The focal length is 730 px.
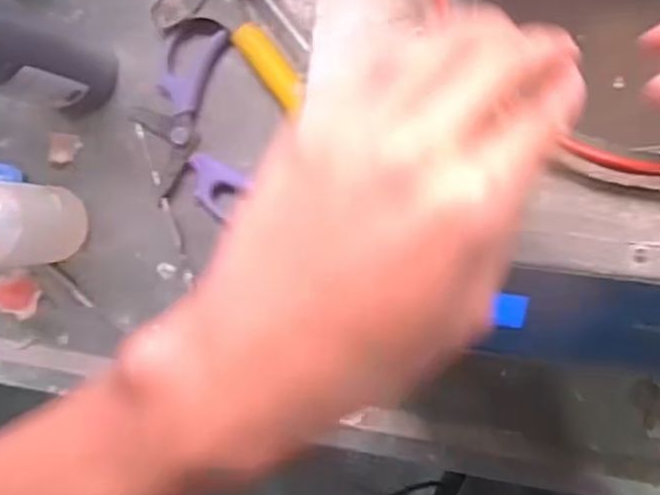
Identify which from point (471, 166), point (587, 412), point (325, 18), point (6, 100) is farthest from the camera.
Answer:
point (6, 100)

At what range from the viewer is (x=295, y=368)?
194 mm

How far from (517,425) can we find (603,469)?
70 millimetres

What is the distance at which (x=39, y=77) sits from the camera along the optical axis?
0.546 m

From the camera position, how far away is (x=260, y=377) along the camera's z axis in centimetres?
19.7

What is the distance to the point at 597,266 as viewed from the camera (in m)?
0.310

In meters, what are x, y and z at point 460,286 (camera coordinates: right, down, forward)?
(0.036, 0.011, 0.199)

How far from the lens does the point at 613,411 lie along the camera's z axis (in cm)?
54.4

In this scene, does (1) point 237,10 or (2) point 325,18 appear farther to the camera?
(1) point 237,10

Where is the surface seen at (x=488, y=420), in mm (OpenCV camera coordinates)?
(123, 133, 562)

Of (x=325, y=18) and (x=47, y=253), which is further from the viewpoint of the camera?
(x=47, y=253)

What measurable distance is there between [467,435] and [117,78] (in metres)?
0.408

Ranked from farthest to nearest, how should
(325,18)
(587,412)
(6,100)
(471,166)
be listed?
(6,100) → (587,412) → (325,18) → (471,166)

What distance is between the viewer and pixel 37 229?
557mm

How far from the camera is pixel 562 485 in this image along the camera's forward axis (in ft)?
1.786

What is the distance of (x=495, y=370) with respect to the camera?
566mm

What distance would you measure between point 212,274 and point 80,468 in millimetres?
65

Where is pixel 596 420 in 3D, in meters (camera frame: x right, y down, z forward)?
(0.204, 0.132, 0.546)

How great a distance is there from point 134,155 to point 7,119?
0.389 ft

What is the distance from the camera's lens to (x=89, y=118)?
24.74 inches

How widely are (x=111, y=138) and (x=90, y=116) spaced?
0.025 m

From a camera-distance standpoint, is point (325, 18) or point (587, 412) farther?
point (587, 412)

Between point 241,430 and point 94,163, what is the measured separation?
48.7 centimetres
